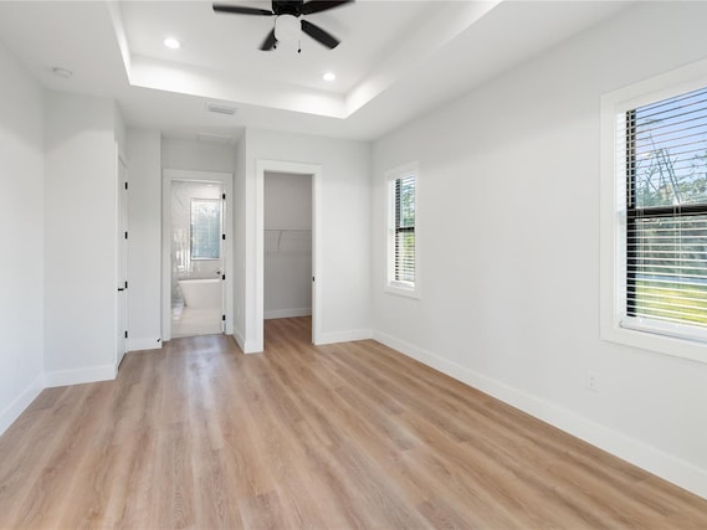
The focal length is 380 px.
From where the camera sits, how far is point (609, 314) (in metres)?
2.55

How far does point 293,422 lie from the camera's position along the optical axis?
2.90m

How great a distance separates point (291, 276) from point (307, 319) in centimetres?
98

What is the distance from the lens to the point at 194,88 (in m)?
3.69

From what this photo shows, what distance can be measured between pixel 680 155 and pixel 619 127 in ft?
1.29

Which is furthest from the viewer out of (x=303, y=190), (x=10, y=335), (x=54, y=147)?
(x=303, y=190)

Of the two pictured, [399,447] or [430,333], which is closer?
[399,447]

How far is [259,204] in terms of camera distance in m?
4.69

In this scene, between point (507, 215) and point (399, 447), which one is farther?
point (507, 215)

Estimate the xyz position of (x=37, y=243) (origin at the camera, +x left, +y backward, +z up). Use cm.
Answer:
(284, -334, 19)

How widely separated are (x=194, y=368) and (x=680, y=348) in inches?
162

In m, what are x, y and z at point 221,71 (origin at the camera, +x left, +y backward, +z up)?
(1.33, -3.81, 1.95)

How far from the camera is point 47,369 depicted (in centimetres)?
350

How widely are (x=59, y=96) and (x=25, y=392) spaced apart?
2.68 metres

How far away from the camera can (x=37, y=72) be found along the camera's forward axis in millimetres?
3145

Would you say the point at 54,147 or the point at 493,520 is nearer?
the point at 493,520

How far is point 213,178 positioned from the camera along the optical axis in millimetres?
5480

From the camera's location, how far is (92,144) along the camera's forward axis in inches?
142

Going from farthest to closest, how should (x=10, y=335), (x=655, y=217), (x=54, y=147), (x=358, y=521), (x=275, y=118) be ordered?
(x=275, y=118) → (x=54, y=147) → (x=10, y=335) → (x=655, y=217) → (x=358, y=521)

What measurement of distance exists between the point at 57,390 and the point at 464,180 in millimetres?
4299

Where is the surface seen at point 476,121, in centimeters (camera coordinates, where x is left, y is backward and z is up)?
(-115, -361, 135)

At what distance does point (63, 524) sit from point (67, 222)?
2719 mm

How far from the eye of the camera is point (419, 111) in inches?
166
